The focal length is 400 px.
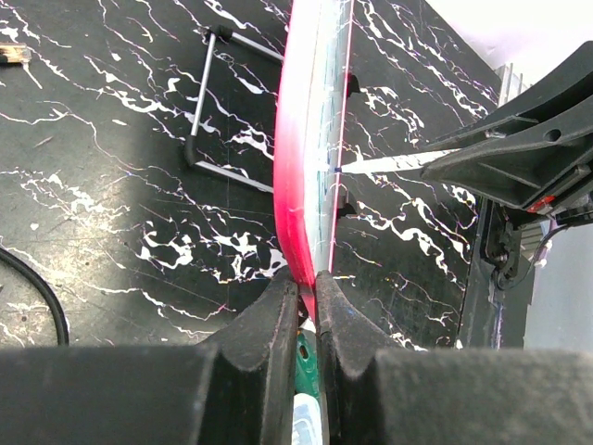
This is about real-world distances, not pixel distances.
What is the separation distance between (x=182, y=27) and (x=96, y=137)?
0.140 meters

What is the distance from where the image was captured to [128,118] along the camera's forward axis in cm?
32.8

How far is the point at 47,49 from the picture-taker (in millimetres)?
309

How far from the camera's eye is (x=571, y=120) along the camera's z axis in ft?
0.749

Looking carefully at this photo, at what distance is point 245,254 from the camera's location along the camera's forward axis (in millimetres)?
350

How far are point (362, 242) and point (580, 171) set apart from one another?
0.213 metres

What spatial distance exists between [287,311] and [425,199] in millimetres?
426

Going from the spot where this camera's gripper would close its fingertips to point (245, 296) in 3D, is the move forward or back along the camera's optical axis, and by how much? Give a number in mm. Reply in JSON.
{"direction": "forward", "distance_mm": 191}

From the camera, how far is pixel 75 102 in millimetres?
310

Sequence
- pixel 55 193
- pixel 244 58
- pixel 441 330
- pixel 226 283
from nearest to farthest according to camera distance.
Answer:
pixel 55 193 → pixel 226 283 → pixel 244 58 → pixel 441 330

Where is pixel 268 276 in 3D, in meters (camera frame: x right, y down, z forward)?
(-0.025, 0.048, 0.356)

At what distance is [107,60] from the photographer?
0.331m

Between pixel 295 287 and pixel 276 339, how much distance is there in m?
0.037

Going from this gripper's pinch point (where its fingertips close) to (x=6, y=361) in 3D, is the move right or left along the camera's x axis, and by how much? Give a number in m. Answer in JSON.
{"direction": "left", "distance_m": 0.027}

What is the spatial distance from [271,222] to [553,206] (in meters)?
0.227

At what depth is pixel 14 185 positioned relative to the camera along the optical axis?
27.6 cm

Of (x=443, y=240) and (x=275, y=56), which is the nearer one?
(x=275, y=56)

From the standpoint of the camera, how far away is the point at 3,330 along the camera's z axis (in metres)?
0.254

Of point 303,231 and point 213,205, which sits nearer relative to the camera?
point 303,231

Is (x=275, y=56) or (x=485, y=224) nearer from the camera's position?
(x=275, y=56)

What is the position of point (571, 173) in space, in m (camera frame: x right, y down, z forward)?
(0.177, -0.031, 0.248)

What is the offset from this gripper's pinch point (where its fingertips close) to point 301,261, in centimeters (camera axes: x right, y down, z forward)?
(-0.2, -0.8, -3.5)

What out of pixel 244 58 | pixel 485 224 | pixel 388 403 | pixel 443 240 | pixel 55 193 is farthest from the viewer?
pixel 485 224

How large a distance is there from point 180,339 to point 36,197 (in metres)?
0.142

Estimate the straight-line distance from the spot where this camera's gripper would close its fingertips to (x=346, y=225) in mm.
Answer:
269

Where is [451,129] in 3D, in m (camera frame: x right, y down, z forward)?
(0.218, -0.131, 0.553)

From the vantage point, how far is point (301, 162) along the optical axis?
0.327 ft
